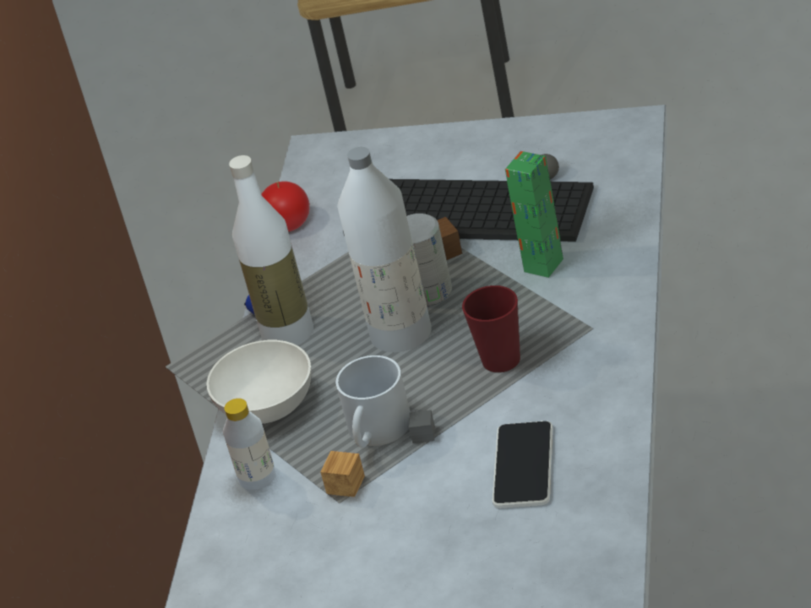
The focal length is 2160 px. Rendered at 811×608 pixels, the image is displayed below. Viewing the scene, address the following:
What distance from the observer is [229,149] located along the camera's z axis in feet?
16.946

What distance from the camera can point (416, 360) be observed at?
299.2 cm

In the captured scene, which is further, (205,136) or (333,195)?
(205,136)

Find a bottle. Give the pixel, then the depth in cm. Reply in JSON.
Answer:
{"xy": [247, 446], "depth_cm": 280.1}

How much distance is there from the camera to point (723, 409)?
13.638ft

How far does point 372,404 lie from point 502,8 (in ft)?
9.100

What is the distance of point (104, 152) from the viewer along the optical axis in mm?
5255

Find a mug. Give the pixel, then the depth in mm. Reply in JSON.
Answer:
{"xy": [373, 400], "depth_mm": 2821}

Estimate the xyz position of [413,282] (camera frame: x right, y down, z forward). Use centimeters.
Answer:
(1.1, -3.0, 296.0)

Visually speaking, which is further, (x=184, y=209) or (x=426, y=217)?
(x=184, y=209)

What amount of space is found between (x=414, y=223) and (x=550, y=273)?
0.696 ft

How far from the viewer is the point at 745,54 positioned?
200.15 inches

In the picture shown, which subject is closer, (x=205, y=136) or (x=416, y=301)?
(x=416, y=301)

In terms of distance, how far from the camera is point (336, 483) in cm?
279.5

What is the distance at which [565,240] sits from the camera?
313.6 centimetres

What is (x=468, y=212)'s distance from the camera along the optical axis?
321.3 centimetres

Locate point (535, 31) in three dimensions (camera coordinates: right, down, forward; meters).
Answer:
(0.320, -0.671, 5.327)

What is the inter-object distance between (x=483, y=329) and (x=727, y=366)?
4.826ft

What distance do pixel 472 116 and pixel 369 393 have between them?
7.380 feet
